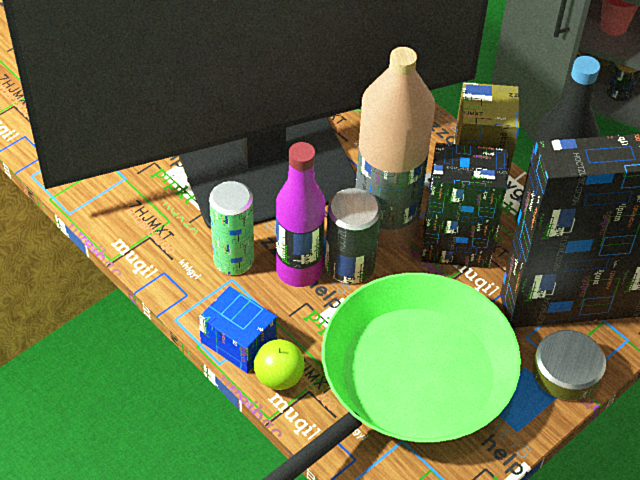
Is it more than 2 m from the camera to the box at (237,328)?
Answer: no
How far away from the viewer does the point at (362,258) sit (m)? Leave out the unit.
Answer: 1.63
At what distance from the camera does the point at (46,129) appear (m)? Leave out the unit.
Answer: 1.56
